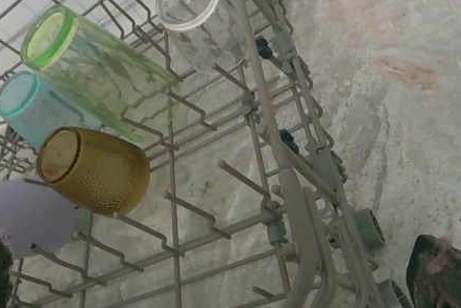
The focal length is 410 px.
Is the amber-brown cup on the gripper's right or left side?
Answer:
Left
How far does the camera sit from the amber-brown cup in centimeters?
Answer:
33.4 cm
